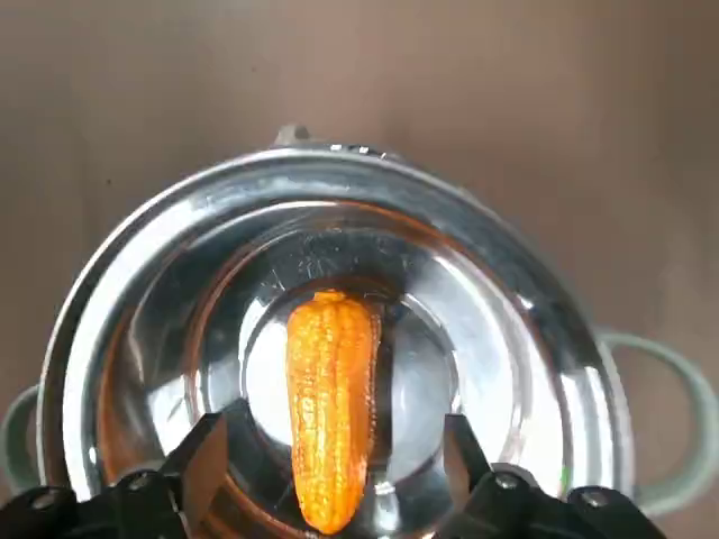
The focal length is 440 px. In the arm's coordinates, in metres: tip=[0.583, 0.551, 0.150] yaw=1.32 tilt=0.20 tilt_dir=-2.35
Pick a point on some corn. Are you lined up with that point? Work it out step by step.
Corn: pixel (331, 383)
Going straight down, the gripper lands at: (364, 380)
Offset right in the picture ≈ -0.014 m
Offset up in the picture ≈ 0.001 m
Picture right, in the arm's axes = (cos(yaw), sin(yaw)) = (cos(1.32), sin(1.32)) = (0.248, 0.969)
Picture up, in the arm's axes = (-sin(yaw), cos(yaw)) = (-0.969, 0.248)
Move = offset right × picture right + offset up × picture up = -0.014 × (0.248, 0.969) + 0.001 × (-0.969, 0.248) = (-0.004, -0.013) m
Target = tip + move = (0.583, 0.551) + (-0.004, -0.013) = (0.579, 0.538) m
Length of the move = √((-0.004)² + (-0.013)²) = 0.014 m
Lined up (within 0.02 m)? 0.014 < 0.02, so yes
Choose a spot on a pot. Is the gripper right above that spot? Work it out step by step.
Pot: pixel (147, 292)
Going straight down, the gripper lands at: (364, 380)
Offset right in the picture ≈ -0.097 m
Offset up in the picture ≈ 0.044 m
Picture right, in the arm's axes = (cos(yaw), sin(yaw)) = (cos(1.32), sin(1.32)) = (0.248, 0.969)
Picture up, in the arm's axes = (-sin(yaw), cos(yaw)) = (-0.969, 0.248)
Move = offset right × picture right + offset up × picture up = -0.097 × (0.248, 0.969) + 0.044 × (-0.969, 0.248) = (-0.067, -0.083) m
Target = tip + move = (0.583, 0.551) + (-0.067, -0.083) = (0.516, 0.468) m
Length of the move = √((-0.067)² + (-0.083)²) = 0.107 m
Lined up (within 0.02 m)? 0.107 ≥ 0.02, so no
